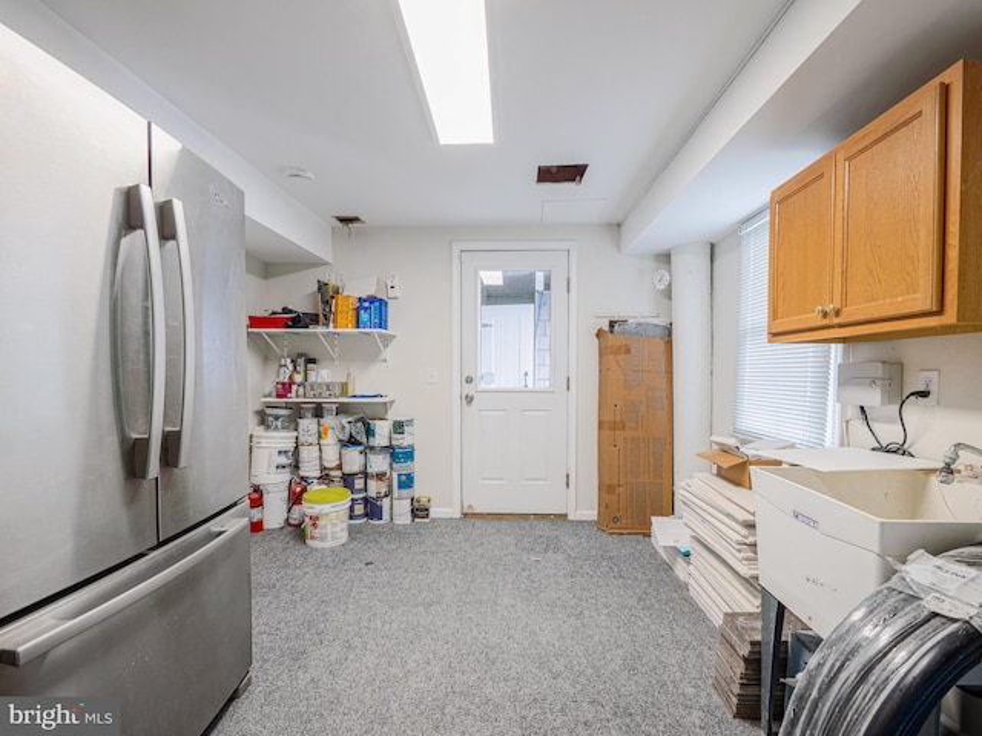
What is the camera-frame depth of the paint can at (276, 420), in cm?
329.5
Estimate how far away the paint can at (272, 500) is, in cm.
317.6
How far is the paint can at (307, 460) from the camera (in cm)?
322.1
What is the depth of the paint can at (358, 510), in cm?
327.1
